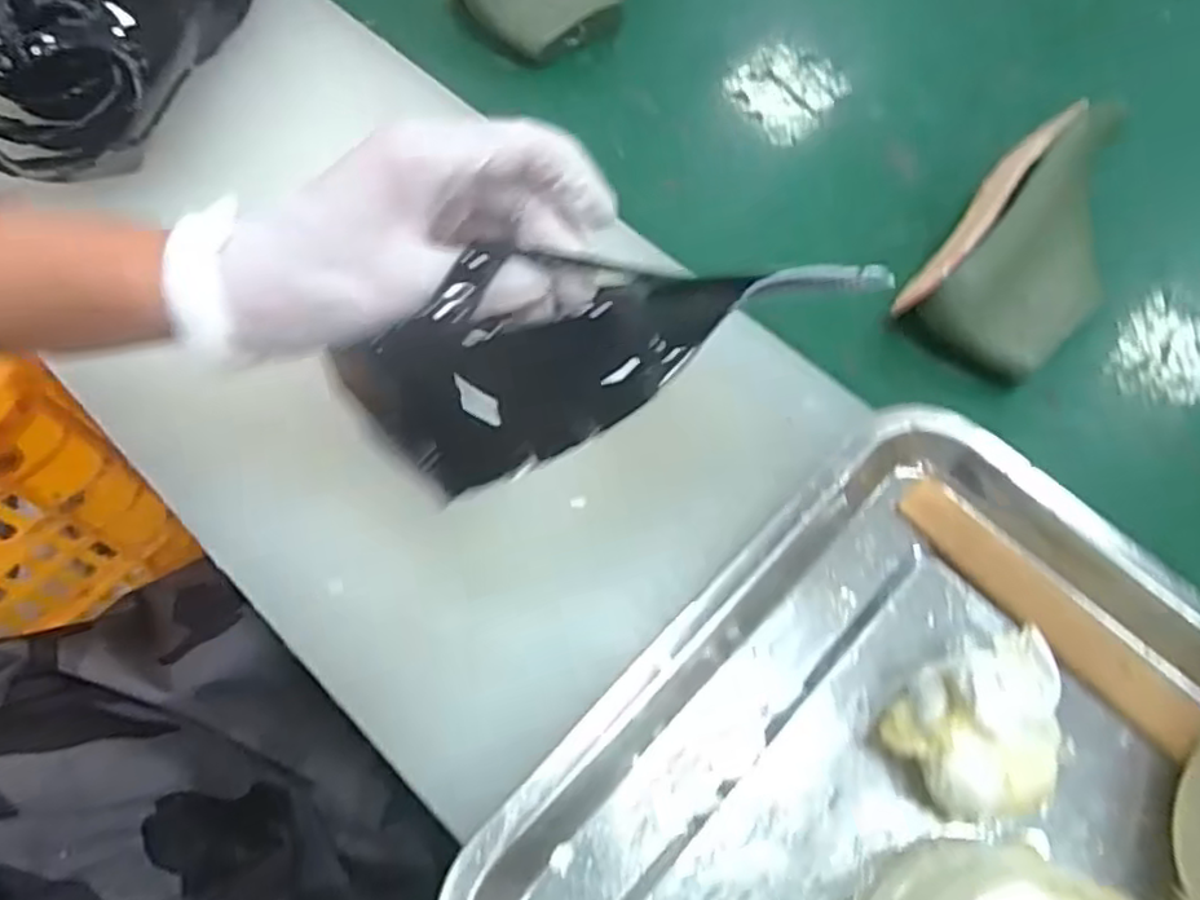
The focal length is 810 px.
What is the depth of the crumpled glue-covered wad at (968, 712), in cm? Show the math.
Endpoints: (968, 640), (968, 822)
Real size ≈ 6.4 cm
Size in pixels = 822 - 640 = 182 px
Distance = focal length · real size / size in pixels = 810 · 6.4 / 182 = 28.5 cm
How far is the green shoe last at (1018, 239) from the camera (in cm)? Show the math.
Endpoints: (1118, 107), (938, 344)
Real size ≈ 16.7 cm
Size in pixels = √((1118 - 938)² + (344 - 107)²) = 298 px
Distance = focal length · real size / size in pixels = 810 · 16.7 / 298 = 45.4 cm
